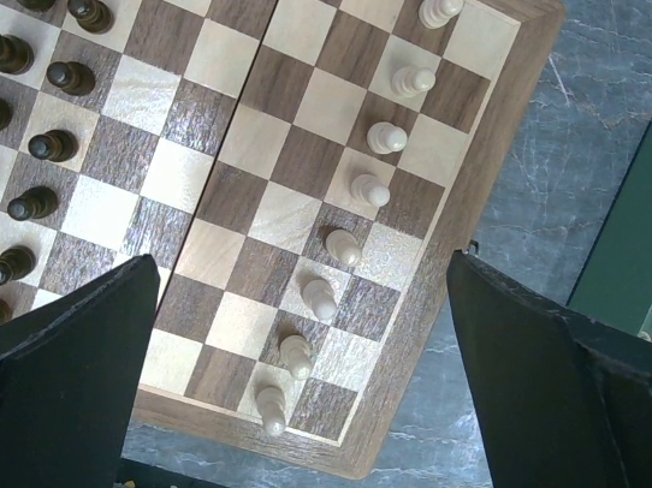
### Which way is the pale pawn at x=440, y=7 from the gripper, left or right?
right

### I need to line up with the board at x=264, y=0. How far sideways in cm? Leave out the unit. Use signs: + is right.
-1.9

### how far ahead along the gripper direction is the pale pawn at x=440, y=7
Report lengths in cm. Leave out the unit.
14.5

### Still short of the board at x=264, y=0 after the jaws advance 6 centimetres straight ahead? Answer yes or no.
Yes

